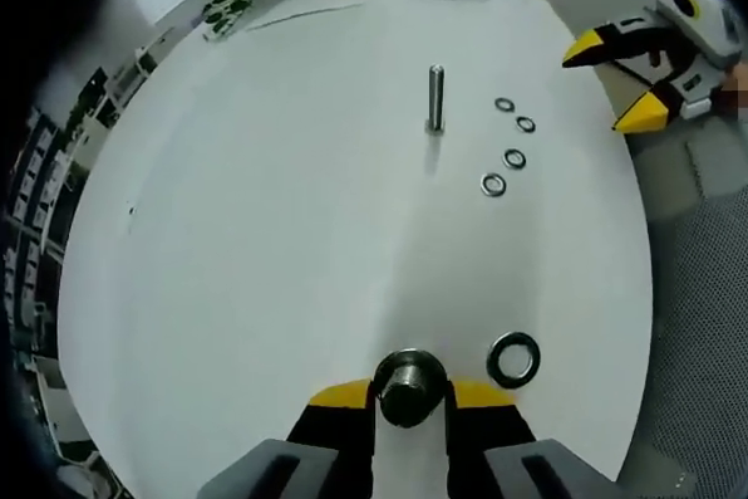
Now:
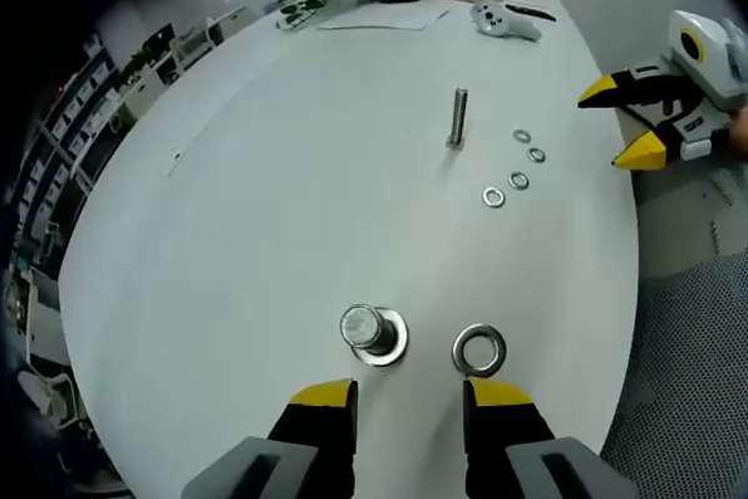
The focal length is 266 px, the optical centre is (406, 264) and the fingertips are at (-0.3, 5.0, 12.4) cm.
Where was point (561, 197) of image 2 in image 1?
[562, 170]
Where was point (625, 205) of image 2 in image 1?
[625, 165]
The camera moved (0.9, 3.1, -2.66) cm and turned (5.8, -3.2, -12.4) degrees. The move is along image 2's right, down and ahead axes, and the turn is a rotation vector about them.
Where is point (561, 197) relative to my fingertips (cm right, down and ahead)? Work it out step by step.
In image 1: (562, 170)
Lens distortion: significant, but it mostly cancels in the depth
With the camera's turn undone = (562, 170) rotated by (-5.8, 3.2, 12.4) degrees = (593, 234)
Shift in y = 234 - 197 = 37 px
Pixels from centre = 234 - 264 = -30 px
Depth = (focal length * move down - pixels from centre * move ahead) / shift = (266 * 3.1 - (-30) * (-2.66)) / 37 = (824.6 - 79.8) / 37 = 744.8 / 37 = 20.1 cm
Right of the camera ~ 13.7 cm
Down from the camera ~ -5.8 cm
Offset = (right, down, depth) - fingertips = (13.7, -5.8, 20.1) - (-0.3, 5.0, 12.4) = (14.0, -10.8, 7.7) cm
If I closed now, would that point be between the fingertips? no
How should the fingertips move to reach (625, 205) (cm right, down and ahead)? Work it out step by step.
In image 1: (625, 165)
Lens distortion: significant, but it mostly cancels in the depth
With the camera's turn undone = (625, 165) rotated by (-5.8, 3.2, 12.4) degrees = (659, 242)
Shift in y = 242 - 205 = 37 px
Pixels from centre = 242 - 264 = -22 px
Depth = (focal length * move down - pixels from centre * move ahead) / shift = (266 * 3.1 - (-22) * (-2.66)) / 37 = (824.6 - 58.52) / 37 = 766.08 / 37 = 20.7 cm
Right of the camera ~ 23.4 cm
Down from the camera ~ -6.3 cm
Offset = (right, down, depth) - fingertips = (23.4, -6.3, 20.7) - (-0.3, 5.0, 12.4) = (23.7, -11.3, 8.3) cm
If I closed now, would that point be between the fingertips? no
